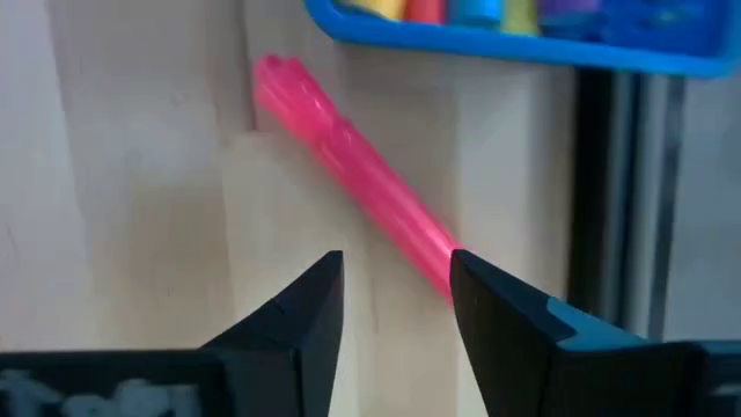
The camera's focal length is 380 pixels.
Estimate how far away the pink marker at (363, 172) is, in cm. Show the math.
Real size ≈ 1.8 cm
Edge pixels: (347, 189), (381, 156)
Size in the image = √((381 − 347)² + (189 − 156)²) = 47 px
Distance = focal length × real size / size in the image = 380 × 1.8 / 47 = 14.6 cm
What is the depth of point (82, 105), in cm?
12.8
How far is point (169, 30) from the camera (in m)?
0.132
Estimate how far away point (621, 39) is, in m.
0.125
